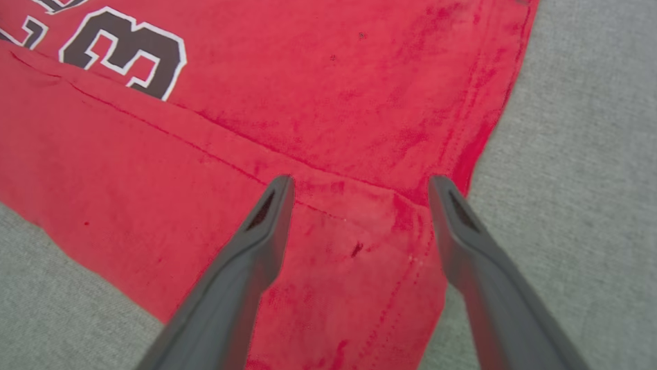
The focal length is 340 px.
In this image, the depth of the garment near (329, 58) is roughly 16.3 centimeters.
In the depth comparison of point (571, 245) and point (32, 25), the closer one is point (571, 245).
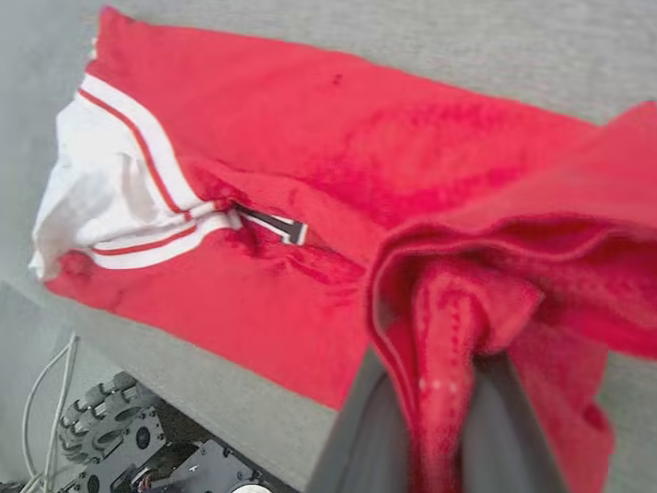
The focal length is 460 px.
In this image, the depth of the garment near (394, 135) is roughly 18.4 centimeters.
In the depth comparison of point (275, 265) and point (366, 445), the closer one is point (366, 445).
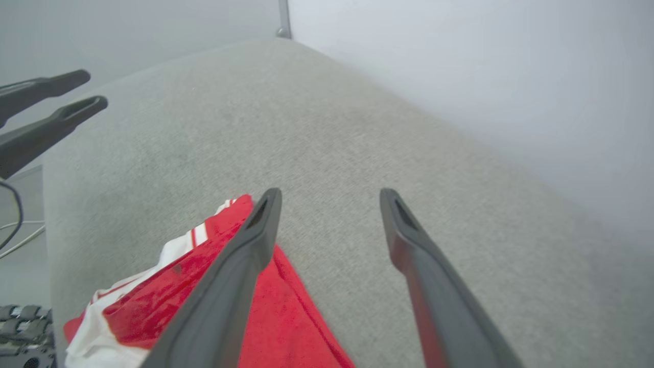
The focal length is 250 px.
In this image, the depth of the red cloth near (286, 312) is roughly 18.4 centimeters.
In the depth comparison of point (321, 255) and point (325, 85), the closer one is point (321, 255).
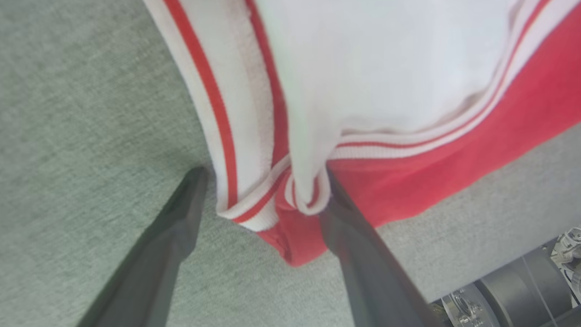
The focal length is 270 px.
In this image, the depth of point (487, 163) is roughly 11.7 centimeters.
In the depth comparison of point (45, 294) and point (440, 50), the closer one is point (440, 50).
